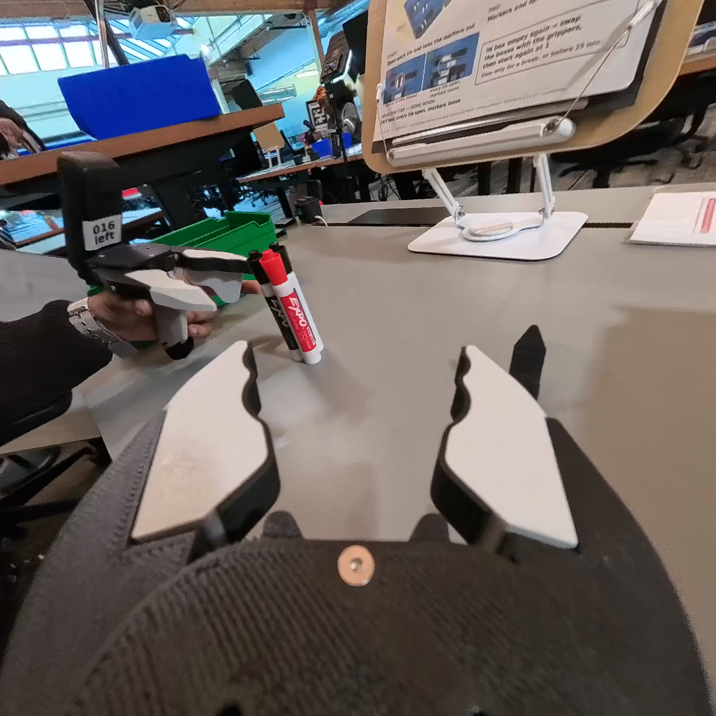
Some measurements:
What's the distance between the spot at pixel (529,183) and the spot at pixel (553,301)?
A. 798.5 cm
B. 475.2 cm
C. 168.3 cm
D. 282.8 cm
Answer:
D.
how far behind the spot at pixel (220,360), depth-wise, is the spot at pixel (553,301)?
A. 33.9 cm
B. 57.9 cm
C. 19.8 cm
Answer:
C.
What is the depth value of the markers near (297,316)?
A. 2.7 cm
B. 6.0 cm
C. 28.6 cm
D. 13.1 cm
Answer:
C.
